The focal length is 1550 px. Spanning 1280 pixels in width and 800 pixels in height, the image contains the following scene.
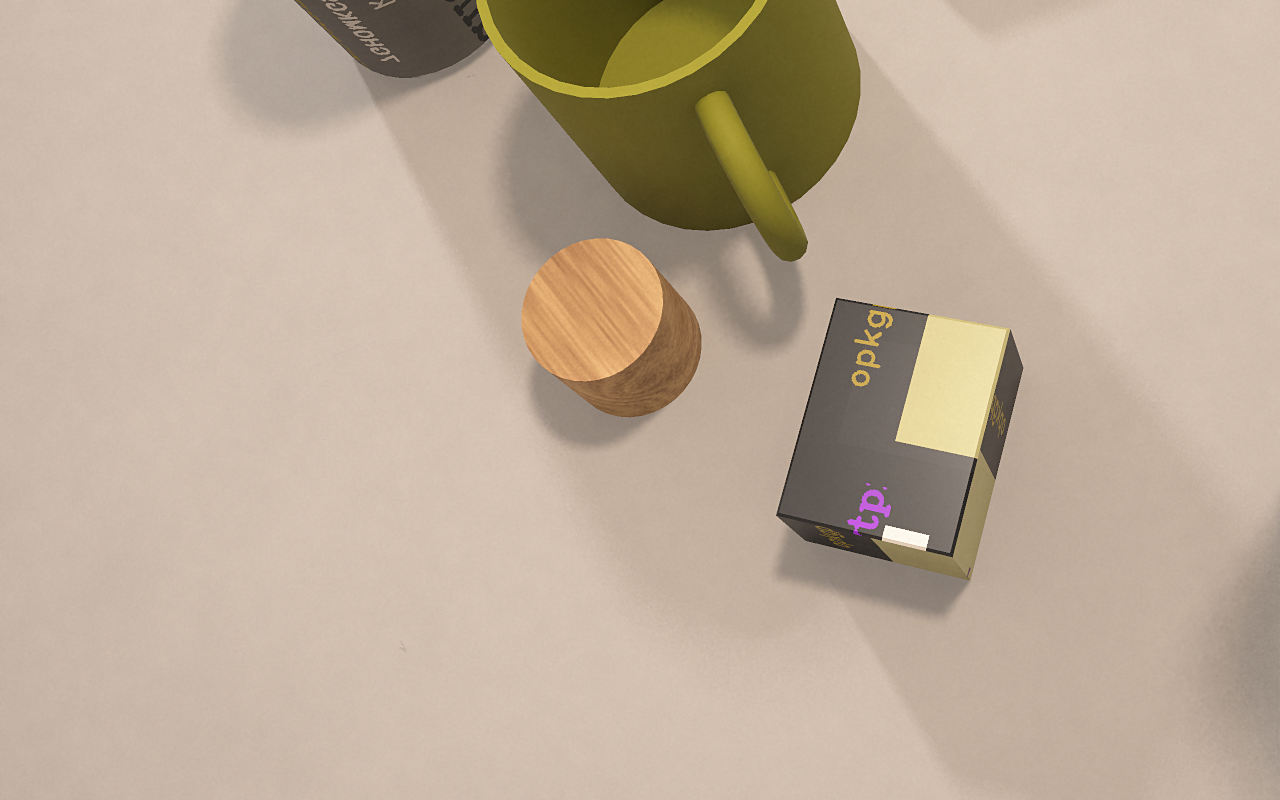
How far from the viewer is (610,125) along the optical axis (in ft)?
1.38

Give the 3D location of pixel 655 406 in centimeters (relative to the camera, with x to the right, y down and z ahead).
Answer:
(0.5, 0.2, 47.1)

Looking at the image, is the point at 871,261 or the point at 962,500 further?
the point at 871,261

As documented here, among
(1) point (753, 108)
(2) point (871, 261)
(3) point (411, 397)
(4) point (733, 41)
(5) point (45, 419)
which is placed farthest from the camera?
(5) point (45, 419)

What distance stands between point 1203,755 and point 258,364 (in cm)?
32.0

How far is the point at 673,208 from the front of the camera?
0.47m

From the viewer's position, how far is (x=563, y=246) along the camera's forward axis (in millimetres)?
501

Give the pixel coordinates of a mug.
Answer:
(672, 115)

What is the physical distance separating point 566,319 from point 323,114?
15.4cm

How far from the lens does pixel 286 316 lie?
529 millimetres

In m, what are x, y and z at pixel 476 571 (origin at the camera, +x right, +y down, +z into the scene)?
(-0.050, 0.053, 0.479)

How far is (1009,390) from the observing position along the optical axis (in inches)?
16.80

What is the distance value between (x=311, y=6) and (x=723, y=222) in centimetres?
15.0

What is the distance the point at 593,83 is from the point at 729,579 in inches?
6.63

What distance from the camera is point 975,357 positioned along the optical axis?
40.9 centimetres

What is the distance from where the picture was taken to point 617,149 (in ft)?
1.43

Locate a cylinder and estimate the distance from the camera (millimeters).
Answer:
[611, 328], 444 millimeters

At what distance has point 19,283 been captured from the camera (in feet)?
1.87

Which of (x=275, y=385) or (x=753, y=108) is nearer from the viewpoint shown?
(x=753, y=108)
